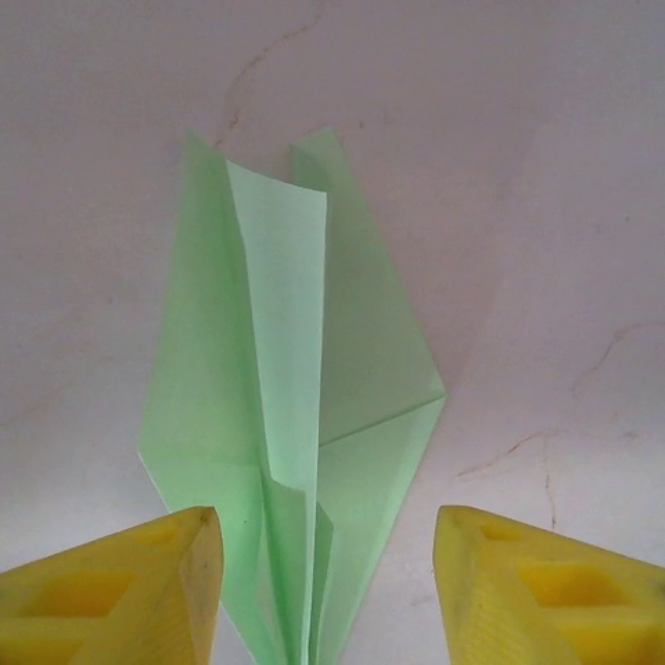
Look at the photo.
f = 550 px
Would you need to slide right to line up with the paper plane at [291, 402]?
1) No 2) Yes
1) No
What is the forward (approach-axis) distance from the jaw tips to the paper plane at [291, 402]?
1) 0.05 m 2) 0.09 m
2) 0.09 m
